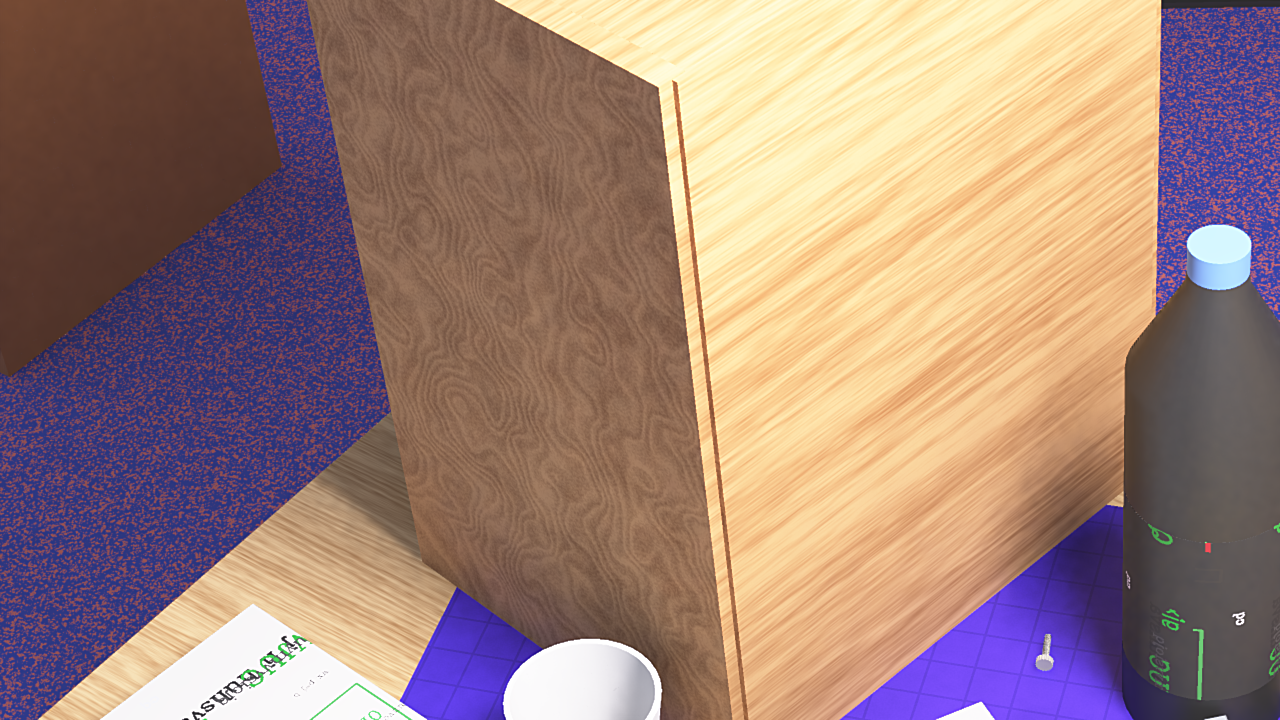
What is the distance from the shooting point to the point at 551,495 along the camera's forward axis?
1.567 m

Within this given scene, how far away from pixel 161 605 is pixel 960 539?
50.66 inches

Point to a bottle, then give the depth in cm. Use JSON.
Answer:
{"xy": [1203, 496], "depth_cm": 145.1}

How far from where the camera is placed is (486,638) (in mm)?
1688

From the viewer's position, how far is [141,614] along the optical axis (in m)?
2.733

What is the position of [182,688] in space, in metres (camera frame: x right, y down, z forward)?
(-0.250, 0.179, 1.605)

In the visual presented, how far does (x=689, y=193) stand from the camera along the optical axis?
1324 millimetres

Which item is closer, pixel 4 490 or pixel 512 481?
pixel 512 481

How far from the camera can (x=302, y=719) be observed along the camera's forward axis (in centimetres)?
157.8

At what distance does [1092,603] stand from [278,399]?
4.699ft

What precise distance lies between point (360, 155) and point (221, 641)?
294 mm

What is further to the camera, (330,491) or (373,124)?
(330,491)

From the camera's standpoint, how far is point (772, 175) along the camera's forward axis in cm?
136.0

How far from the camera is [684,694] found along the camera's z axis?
5.154 ft

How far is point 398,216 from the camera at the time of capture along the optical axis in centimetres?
153.3

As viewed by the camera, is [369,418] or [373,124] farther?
[369,418]

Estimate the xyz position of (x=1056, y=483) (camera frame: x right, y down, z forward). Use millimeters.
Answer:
(237, 70, 1669)

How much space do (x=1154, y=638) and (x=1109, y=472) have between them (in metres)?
0.191
